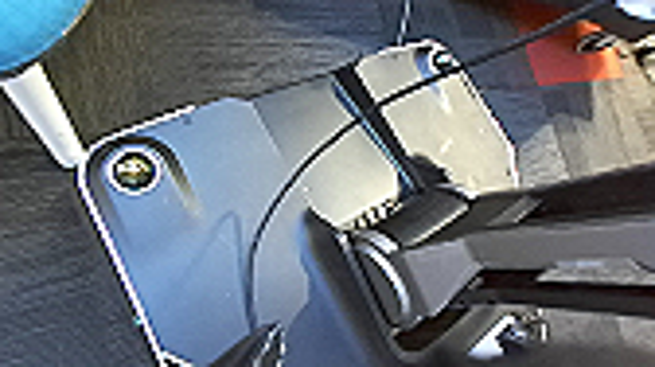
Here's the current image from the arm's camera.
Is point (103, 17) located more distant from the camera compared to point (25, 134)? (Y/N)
Y

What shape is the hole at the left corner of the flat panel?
The hole is round.

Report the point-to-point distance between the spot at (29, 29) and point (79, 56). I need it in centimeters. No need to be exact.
43

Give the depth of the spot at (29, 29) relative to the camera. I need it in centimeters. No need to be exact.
28

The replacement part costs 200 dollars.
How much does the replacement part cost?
The replacement part costs 200 dollars.

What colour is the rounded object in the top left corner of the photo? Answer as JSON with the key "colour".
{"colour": "blue"}

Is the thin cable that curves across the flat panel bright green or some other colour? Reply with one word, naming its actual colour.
Black

